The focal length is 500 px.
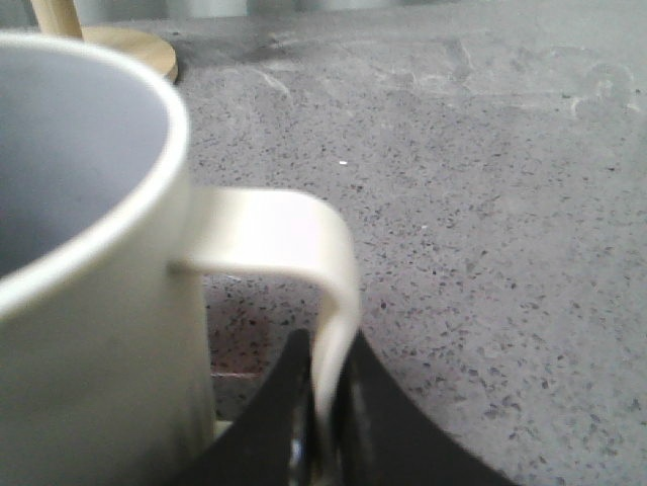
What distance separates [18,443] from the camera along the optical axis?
0.205 feet

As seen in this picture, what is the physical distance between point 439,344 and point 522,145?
0.459 feet

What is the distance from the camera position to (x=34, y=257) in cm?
11.9

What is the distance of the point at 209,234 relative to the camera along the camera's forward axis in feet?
0.247

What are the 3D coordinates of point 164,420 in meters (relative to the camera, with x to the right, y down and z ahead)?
(-0.027, 0.033, 0.087)

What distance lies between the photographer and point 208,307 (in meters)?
0.171

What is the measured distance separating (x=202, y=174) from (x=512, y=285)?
0.144m

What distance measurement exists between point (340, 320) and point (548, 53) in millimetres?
343

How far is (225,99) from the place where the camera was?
299 millimetres

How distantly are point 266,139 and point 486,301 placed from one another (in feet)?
0.470

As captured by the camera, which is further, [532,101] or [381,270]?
[532,101]

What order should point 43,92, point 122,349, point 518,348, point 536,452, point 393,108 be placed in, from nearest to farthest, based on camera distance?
point 122,349 → point 43,92 → point 536,452 → point 518,348 → point 393,108

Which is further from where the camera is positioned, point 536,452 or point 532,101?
point 532,101

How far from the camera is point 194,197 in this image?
81 mm

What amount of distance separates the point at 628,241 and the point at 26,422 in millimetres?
207

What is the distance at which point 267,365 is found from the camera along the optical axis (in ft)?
0.500

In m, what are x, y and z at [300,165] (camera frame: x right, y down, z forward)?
(-0.010, -0.032, 0.241)

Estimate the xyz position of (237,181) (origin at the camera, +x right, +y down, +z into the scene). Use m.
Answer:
(-0.039, -0.023, 0.230)

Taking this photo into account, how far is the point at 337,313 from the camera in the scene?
0.259 feet

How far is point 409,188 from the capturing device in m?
0.225

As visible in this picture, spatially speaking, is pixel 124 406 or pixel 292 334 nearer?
pixel 124 406

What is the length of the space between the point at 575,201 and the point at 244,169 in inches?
5.88

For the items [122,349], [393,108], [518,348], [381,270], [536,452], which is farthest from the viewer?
[393,108]
